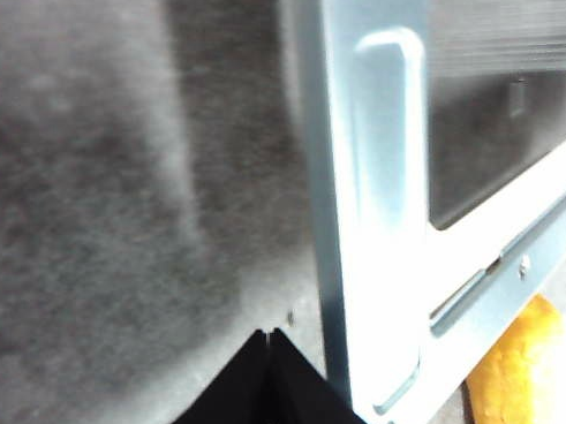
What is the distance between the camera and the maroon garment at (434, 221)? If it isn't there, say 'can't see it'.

can't see it

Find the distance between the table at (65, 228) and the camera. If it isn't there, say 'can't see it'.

It's roughly 0.095 metres from the lens.

